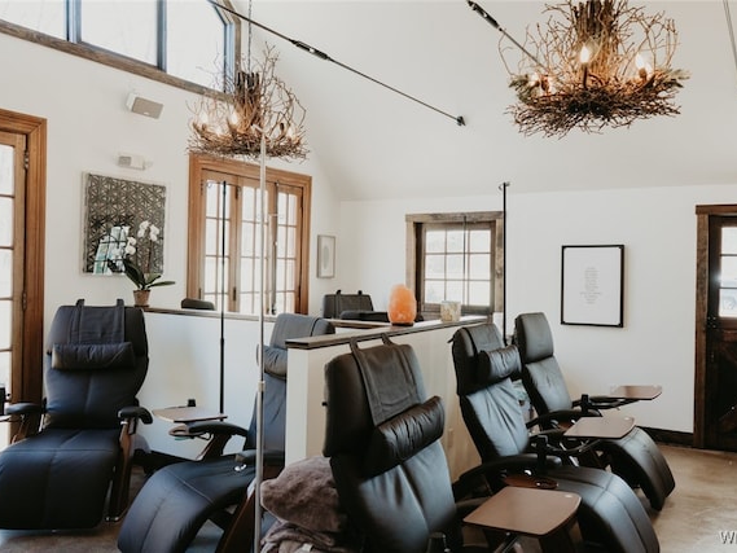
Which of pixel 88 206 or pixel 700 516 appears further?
pixel 88 206

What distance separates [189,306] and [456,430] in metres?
2.31

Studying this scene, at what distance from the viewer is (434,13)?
5.13 meters

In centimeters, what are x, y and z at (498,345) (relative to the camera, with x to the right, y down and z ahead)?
(74, 39, 363)

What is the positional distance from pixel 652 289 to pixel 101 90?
487 cm

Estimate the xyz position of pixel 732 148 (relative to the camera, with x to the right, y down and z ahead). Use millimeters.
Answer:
(2920, -1028, 5067)

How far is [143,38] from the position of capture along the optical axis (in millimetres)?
5338

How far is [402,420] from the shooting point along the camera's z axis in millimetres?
2305

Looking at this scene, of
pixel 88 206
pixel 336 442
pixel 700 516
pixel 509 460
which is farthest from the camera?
pixel 88 206

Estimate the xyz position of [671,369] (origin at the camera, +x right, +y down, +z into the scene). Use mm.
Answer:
(2663, 819, 5561)

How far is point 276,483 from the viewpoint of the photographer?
2316mm

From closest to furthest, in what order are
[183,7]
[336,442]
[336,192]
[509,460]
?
[336,442] < [509,460] < [183,7] < [336,192]

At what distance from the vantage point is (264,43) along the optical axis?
20.5 feet

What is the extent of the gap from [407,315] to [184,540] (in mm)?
1624

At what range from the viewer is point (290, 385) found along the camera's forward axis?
2.70 metres

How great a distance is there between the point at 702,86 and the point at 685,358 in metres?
2.29

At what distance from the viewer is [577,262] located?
5.99 m

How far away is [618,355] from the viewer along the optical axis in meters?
5.80

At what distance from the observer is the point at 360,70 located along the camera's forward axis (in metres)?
5.85

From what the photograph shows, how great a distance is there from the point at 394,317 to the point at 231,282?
2867mm

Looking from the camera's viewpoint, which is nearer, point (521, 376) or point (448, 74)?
point (521, 376)

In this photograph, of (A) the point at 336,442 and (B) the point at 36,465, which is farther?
(B) the point at 36,465

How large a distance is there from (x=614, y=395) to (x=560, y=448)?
849 millimetres
